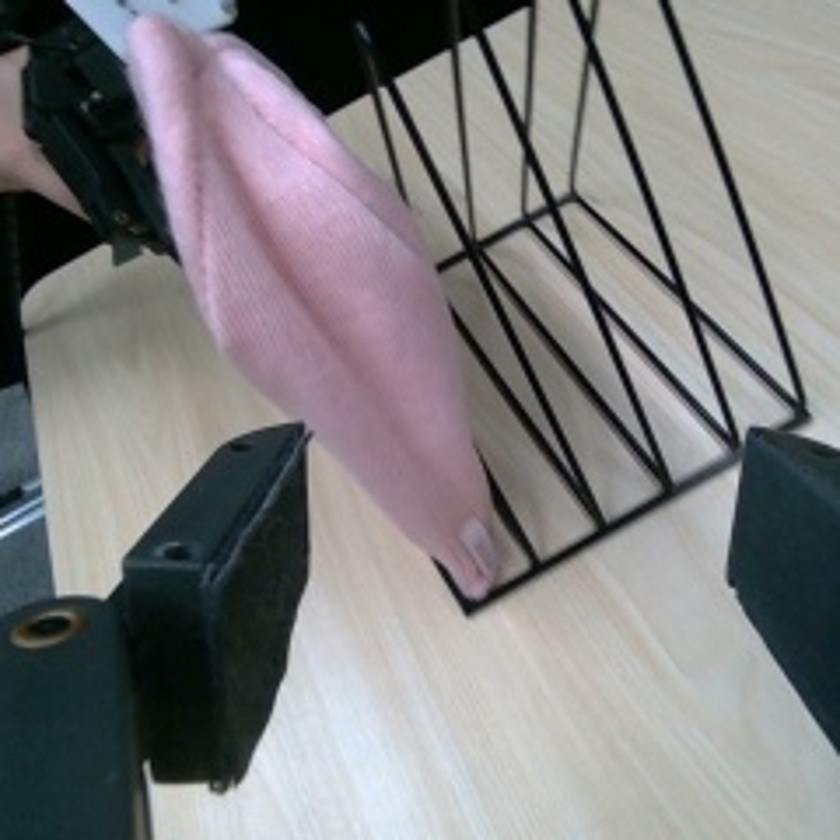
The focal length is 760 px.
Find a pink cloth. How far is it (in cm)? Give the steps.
Pixel: (320, 306)
Edge pixels: (244, 369), (407, 215)
Size in pixels = √((407 − 244)² + (369 − 215)²) = 224 px
Actual size ≈ 6.2 cm
Depth = focal length × actual size / size in pixels = 760 × 6.2 / 224 = 21.0 cm
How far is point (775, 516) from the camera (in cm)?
9.1
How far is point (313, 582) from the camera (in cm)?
33.1
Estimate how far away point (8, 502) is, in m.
1.348
